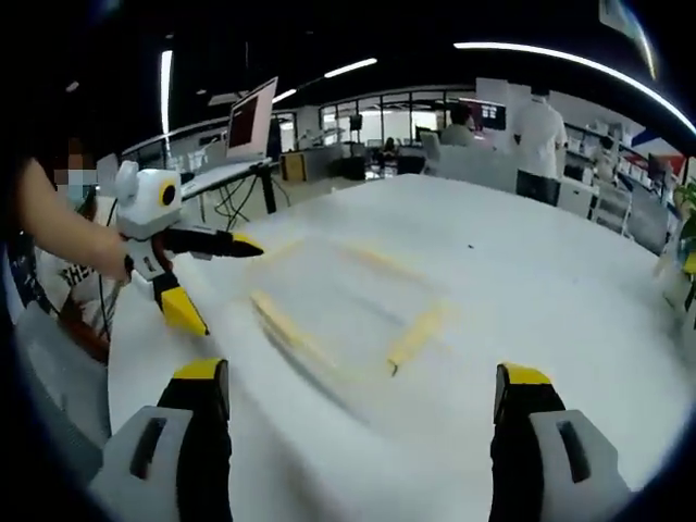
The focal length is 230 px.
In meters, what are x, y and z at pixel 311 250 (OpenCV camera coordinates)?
(-0.079, -0.024, 0.396)

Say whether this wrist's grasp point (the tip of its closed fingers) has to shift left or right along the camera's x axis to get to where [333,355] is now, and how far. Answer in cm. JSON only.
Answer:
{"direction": "left", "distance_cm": 3.4}

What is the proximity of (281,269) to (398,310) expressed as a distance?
19.5cm

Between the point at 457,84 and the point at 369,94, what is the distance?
2246 mm

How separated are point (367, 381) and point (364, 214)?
418 millimetres

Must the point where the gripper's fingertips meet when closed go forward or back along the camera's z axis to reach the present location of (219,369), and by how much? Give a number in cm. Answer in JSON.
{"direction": "back", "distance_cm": 4.2}

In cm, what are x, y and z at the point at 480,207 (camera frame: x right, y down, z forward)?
(34.8, -16.2, 57.4)

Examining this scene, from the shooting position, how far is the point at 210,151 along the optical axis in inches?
166.51

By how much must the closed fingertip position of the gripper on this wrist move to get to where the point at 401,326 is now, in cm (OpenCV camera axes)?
(3.6, 1.0, 10.6)

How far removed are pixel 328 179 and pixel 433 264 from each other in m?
4.901

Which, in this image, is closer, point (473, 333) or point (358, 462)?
point (358, 462)

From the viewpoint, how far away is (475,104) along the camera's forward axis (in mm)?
2188

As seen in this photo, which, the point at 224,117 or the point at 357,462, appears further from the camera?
the point at 224,117

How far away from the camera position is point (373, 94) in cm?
461.9

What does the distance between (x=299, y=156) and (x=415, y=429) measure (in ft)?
17.107

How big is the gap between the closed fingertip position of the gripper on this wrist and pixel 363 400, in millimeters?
68

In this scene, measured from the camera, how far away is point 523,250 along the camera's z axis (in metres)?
0.355

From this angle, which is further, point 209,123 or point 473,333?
point 209,123

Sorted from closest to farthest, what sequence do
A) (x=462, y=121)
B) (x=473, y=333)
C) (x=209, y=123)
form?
(x=473, y=333), (x=462, y=121), (x=209, y=123)

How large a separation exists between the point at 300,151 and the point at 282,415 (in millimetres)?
5140

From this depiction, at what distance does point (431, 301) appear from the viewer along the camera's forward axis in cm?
26.5

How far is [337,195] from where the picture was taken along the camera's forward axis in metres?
0.717

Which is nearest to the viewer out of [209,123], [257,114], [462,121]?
[257,114]

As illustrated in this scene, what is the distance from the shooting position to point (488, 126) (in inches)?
90.63

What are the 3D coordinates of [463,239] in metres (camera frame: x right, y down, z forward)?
(0.201, -0.046, 0.402)

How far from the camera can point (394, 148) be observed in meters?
4.826

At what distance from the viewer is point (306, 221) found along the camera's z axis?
0.524 meters
